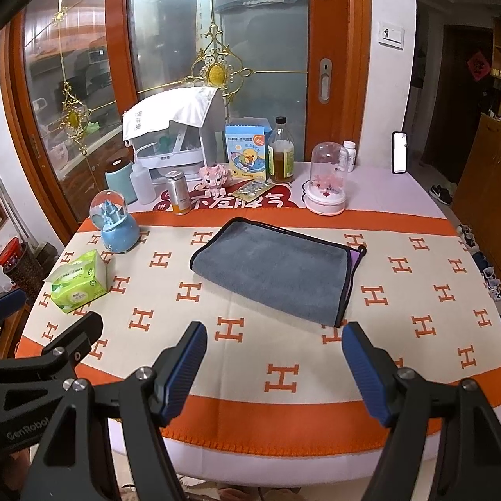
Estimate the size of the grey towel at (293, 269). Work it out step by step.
Actual size ≈ 30.4 cm
Endpoints: (207, 242), (351, 288)
Size in pixels = √((351 − 207)² + (288 − 242)²) = 151 px
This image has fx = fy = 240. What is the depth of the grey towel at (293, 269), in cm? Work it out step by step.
Distance = focal length × actual size / size in pixels = 240 × 30.4 / 151 = 48.3 cm
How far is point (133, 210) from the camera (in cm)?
63.7
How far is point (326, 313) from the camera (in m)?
0.376
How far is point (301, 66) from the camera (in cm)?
58.5
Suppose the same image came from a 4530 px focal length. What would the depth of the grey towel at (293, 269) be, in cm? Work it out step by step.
Distance = focal length × actual size / size in pixels = 4530 × 30.4 / 151 = 912.0 cm
